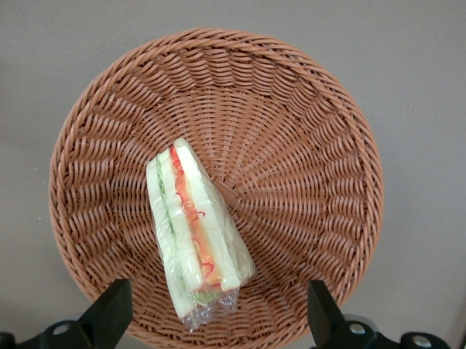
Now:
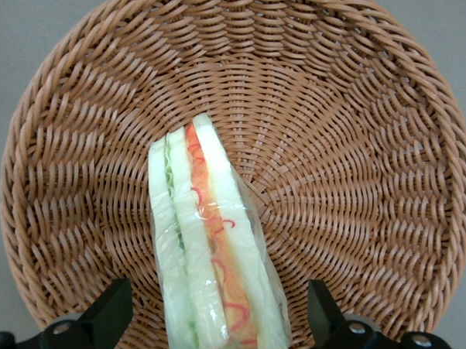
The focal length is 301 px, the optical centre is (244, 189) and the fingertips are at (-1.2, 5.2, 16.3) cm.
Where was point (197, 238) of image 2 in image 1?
[180, 225]
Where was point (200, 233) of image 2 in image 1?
[183, 222]
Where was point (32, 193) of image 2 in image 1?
[70, 208]
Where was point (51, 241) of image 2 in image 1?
[87, 240]
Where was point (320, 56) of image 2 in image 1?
[261, 83]
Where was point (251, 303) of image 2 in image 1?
[216, 260]
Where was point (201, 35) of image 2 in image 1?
[172, 80]
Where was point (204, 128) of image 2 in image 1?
[182, 148]
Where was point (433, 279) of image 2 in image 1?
[360, 237]
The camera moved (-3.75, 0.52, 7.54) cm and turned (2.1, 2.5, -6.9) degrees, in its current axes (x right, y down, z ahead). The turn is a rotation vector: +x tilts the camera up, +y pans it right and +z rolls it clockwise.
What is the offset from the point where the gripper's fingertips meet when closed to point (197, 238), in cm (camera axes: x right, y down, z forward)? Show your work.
Match in image 1: (180, 225)
Lens distortion: small
Without the rotation = (180, 225) rotated by (-2.1, -2.5, 6.9) degrees = (161, 228)
Shift in x = 161 - 197 = -36 px
Pixels from centre = 161 - 244 = -83 px
Depth = (focal length * move right - pixels from centre * move ahead) / shift = (301 * (-3.75) - (-83) * 7.54) / (-36) = (-1128.75 - (-625.82)) / (-36) = -502.93 / (-36) = 14.0 cm
Right of the camera = (x - centre x) * depth / focal length = (197 - 244) * 14.0 / 301 = -2.2 cm
Down from the camera = (y - centre y) * depth / focal length = (238 - 189) * 14.0 / 301 = 2.3 cm
From the fingertips = (right, down, depth) - fingertips = (-2.2, 2.3, 14.0) - (-1.2, 5.2, 16.3) = (-1.0, -2.9, -2.3) cm
Would the fingertips close on that exact spot? no
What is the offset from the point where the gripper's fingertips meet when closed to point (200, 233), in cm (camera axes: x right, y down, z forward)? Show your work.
Match in image 1: (183, 222)
Lens distortion: small
Without the rotation = (183, 222) rotated by (-2.1, -2.5, 6.9) degrees = (165, 225)
Shift in x = 165 - 200 = -35 px
Pixels from centre = 165 - 244 = -79 px
Depth = (focal length * move right - pixels from centre * move ahead) / shift = (301 * (-3.75) - (-79) * 7.54) / (-35) = (-1128.75 - (-595.66)) / (-35) = -533.09 / (-35) = 15.2 cm
Right of the camera = (x - centre x) * depth / focal length = (200 - 244) * 15.2 / 301 = -2.2 cm
Down from the camera = (y - centre y) * depth / focal length = (233 - 189) * 15.2 / 301 = 2.2 cm
From the fingertips = (right, down, depth) - fingertips = (-2.2, 2.2, 15.2) - (-1.2, 5.2, 16.3) = (-1.0, -3.0, -1.1) cm
Would the fingertips close on that exact spot? no
